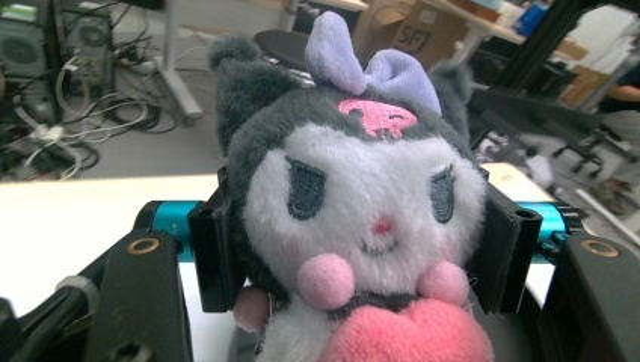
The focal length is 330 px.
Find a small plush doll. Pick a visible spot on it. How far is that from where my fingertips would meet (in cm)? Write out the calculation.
Where the fingertips would meet: pixel (348, 202), depth ≈ 11.4 cm
Small plush doll: pixel (358, 184), depth ≈ 7.2 cm
Ahead = object depth − fingertip depth = 7.2 − 11.4 = -4.2 cm
Right of the fingertips ≈ -0.1 cm
Down from the fingertips ≈ -0.7 cm
Straight-line distance = √(ahead² + right² + down²) = √((-4.2)² + (-0.1)² + (-0.7)²) = 4.3 cm
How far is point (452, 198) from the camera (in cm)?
8.0
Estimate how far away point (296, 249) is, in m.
0.073
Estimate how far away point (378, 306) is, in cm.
7.2
